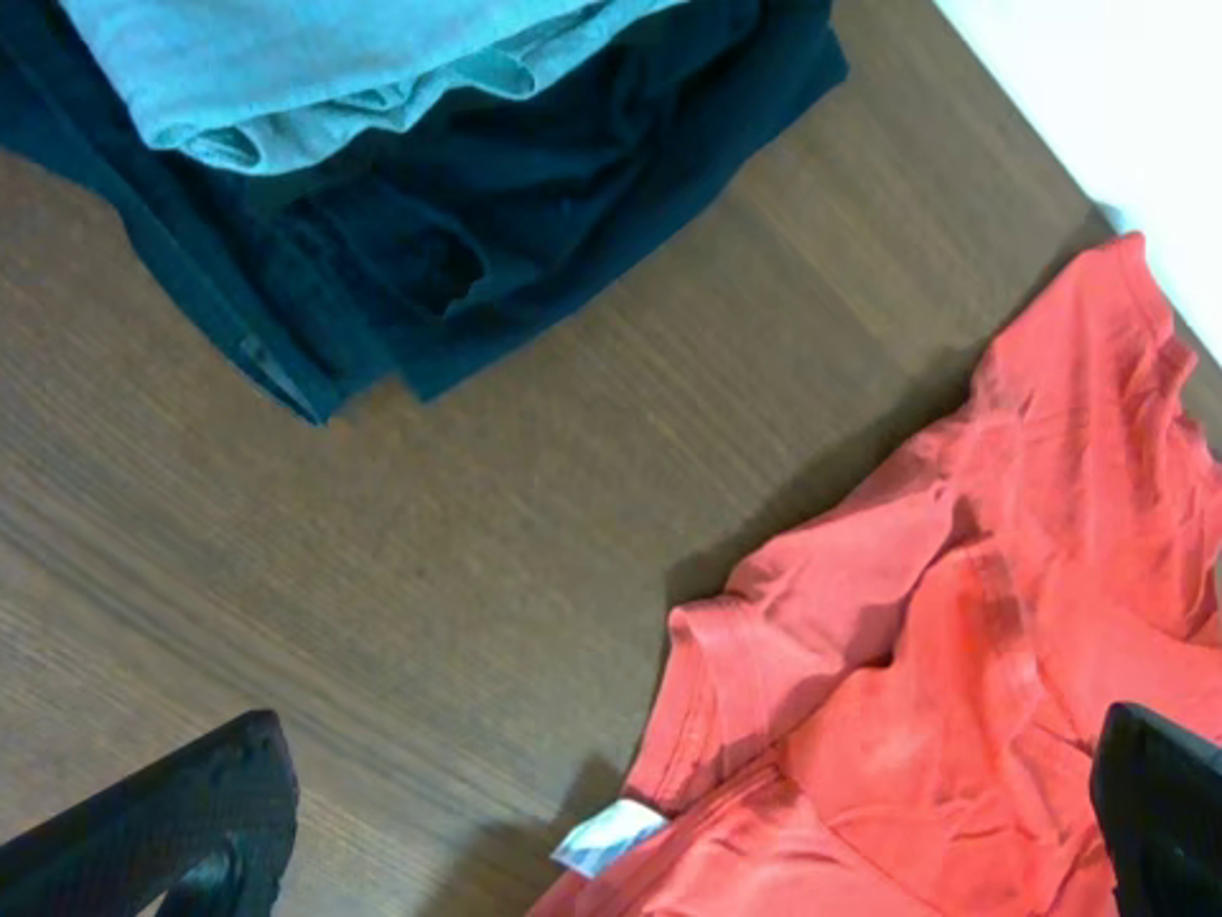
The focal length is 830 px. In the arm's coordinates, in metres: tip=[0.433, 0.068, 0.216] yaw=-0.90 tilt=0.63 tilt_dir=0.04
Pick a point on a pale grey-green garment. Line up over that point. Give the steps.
Pale grey-green garment: pixel (253, 80)
Going straight down, the gripper lands at: (452, 569)
Offset right in the picture: about -0.063 m
Offset up in the picture: about 0.138 m
Picture right, in the arm's axes = (cos(yaw), sin(yaw)) = (cos(-0.90), sin(-0.90)) = (0.622, -0.783)
Picture up, in the arm's axes = (-sin(yaw), cos(yaw)) = (0.783, 0.622)
Move = offset right * picture right + offset up * picture up = -0.063 * (0.622, -0.783) + 0.138 * (0.783, 0.622) = (0.069, 0.135) m
Goal = tip + move = (0.433, 0.068) + (0.069, 0.135) = (0.502, 0.203) m
Distance to move = sqrt(0.069^2 + 0.135^2) = 0.152 m
Lined up before the move (within 0.02 m)? 0.152 >= 0.02, so no
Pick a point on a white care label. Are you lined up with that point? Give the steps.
White care label: pixel (627, 824)
Going straight down, the gripper lands at: (452, 569)
Offset right in the picture: about 0.066 m
Offset up in the picture: about -0.100 m
Picture right, in the arm's axes = (cos(yaw), sin(yaw)) = (cos(-0.90), sin(-0.90)) = (0.622, -0.783)
Picture up, in the arm's axes = (-sin(yaw), cos(yaw)) = (0.783, 0.622)
Move = offset right * picture right + offset up * picture up = 0.066 * (0.622, -0.783) + (-0.100) * (0.783, 0.622) = (-0.037, -0.114) m
Goal = tip + move = (0.433, 0.068) + (-0.037, -0.114) = (0.396, -0.046) m
Distance to move = sqrt((-0.037)^2 + (-0.114)^2) = 0.120 m
Lined up (within 0.02 m)? 0.120 >= 0.02, so no
